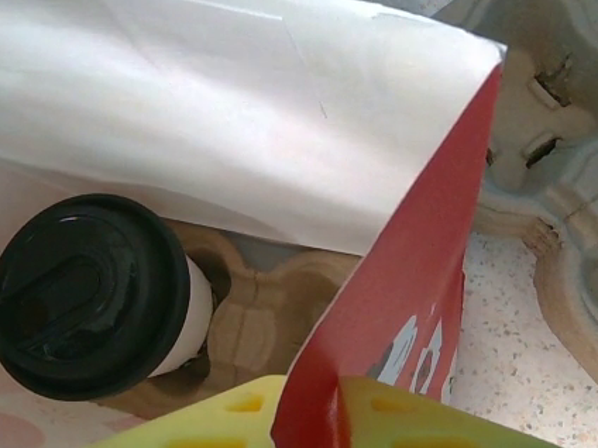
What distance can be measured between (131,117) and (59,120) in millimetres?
32

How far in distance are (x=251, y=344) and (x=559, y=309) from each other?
0.490 ft

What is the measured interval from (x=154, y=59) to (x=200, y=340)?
0.19 metres

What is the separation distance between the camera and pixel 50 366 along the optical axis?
22.6 cm

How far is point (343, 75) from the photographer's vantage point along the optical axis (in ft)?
0.41

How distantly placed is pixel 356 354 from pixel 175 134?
0.11m

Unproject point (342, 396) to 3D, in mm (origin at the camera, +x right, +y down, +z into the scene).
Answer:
(7, 26, 84)

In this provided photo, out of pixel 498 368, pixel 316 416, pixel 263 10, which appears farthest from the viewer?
pixel 498 368

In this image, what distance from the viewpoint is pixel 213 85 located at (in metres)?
0.14

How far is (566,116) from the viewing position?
263mm

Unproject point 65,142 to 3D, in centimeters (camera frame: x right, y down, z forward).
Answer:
(-8.9, -3.1, 20.9)

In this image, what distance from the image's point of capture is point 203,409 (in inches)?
3.06

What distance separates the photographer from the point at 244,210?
253 millimetres

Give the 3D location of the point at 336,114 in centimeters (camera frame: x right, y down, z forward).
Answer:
(1.0, -2.8, 14.0)

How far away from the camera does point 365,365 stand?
10.1 centimetres

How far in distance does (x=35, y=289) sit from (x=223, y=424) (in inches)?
7.46

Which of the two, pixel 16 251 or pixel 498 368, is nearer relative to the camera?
pixel 16 251

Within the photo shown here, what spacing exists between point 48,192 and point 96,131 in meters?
0.10

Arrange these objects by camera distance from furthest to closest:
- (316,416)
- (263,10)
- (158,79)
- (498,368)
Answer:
1. (498,368)
2. (158,79)
3. (263,10)
4. (316,416)

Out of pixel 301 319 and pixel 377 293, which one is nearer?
pixel 377 293

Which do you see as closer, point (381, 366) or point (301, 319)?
point (381, 366)

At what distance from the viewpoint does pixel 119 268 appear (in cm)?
23.0

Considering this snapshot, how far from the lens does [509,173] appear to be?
0.27 metres
